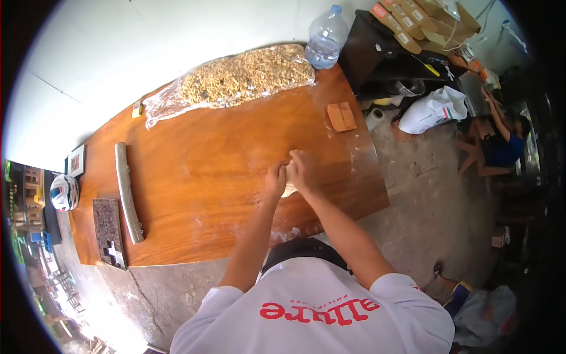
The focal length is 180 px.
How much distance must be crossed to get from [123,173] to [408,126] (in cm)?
224.0

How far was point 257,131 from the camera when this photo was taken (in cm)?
73.9

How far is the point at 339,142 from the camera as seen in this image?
2.427ft

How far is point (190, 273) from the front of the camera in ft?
4.57

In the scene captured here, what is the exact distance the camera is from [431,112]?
1047 mm

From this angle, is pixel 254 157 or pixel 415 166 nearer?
pixel 254 157

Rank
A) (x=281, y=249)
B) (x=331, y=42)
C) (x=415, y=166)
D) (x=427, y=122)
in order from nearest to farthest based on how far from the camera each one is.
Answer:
(x=281, y=249)
(x=331, y=42)
(x=427, y=122)
(x=415, y=166)

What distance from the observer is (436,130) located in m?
1.54

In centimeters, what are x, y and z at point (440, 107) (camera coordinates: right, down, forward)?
(128.1, -55.3, 97.6)

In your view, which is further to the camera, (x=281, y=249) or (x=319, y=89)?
(x=319, y=89)

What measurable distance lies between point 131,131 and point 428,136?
2637 mm

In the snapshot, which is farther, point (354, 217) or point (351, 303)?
point (354, 217)

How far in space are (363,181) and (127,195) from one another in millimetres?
1091

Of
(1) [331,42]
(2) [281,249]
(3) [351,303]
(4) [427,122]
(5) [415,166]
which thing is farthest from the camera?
(5) [415,166]

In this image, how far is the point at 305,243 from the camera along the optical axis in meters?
0.59

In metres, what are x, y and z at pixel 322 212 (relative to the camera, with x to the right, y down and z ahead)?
(0.111, 0.101, 0.487)

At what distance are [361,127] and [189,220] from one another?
0.86 metres

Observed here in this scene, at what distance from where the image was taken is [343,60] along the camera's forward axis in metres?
0.87

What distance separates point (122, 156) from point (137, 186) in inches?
7.37

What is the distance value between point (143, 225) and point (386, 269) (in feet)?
3.19

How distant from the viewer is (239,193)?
71.4 cm

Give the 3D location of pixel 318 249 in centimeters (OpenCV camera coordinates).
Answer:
(11.6, 23.8, 54.6)

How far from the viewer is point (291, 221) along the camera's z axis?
71.3 cm
